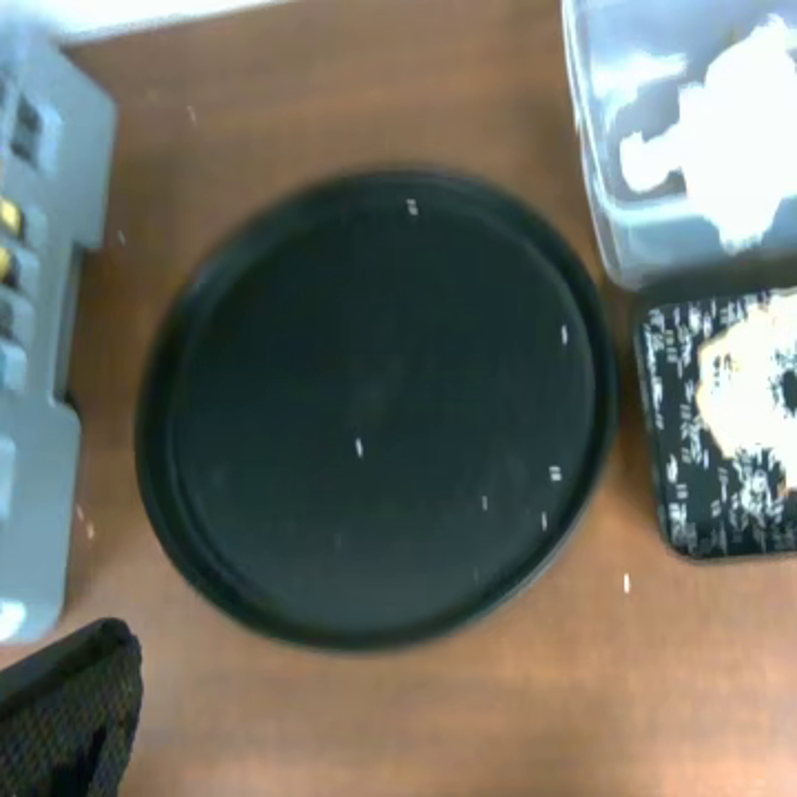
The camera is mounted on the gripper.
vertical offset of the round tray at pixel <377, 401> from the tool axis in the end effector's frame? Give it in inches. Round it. In the gripper's frame, the vertical correction needed to align with the round tray at pixel <377, 401> is 6 inches down.
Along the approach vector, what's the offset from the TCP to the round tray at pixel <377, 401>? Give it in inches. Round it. Depth-wise, along the approach, the round tray at pixel <377, 401> lies in front of the fingers by 16 inches.
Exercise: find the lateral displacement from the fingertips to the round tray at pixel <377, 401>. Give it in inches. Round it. The left/right displacement of the round tray at pixel <377, 401> relative to the tool tip is 3 inches left.
